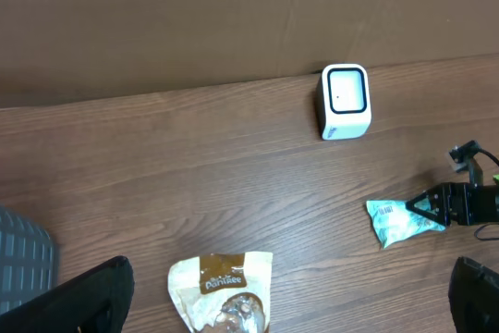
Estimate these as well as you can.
Query: How far away along the pointing direction is the grey bin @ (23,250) from the gripper fingertips?
1: 2.3 in 2: 4.3 in 3: 8.1 in 4: 1.2 in
Result: 3
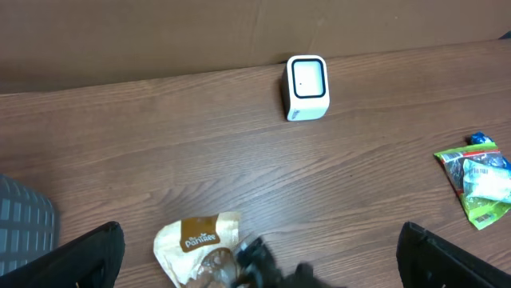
Query: How far away along the pointing direction is the grey bin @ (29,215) from the gripper fingertips?
1: 8.2 in 2: 15.7 in
Result: 1
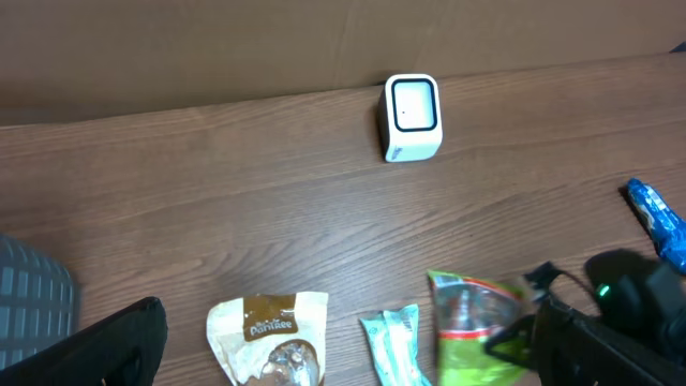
Query: How far away along the pointing direction is the grey bin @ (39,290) from the gripper fingertips?
1: 4.2 in 2: 8.1 in
Result: 2
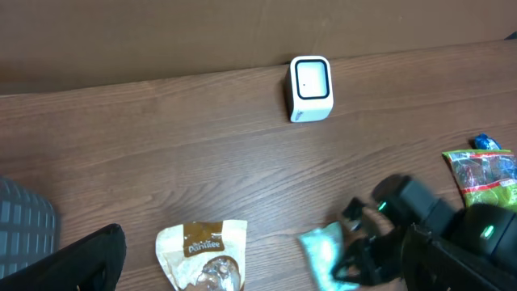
Query: How far away along the pointing direction is the grey bin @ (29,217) from the gripper fingertips?
1: 14.7 in 2: 8.2 in
Result: 2
